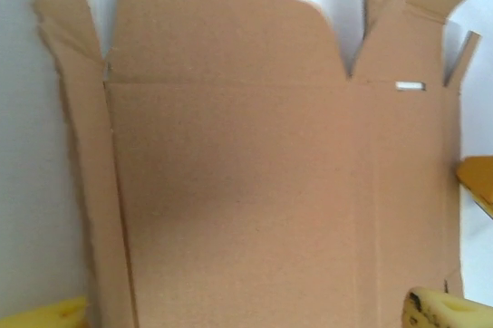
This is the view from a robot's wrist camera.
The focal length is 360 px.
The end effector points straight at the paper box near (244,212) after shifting 0.3in left and 0.1in up.
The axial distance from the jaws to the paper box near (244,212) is 1.6in.
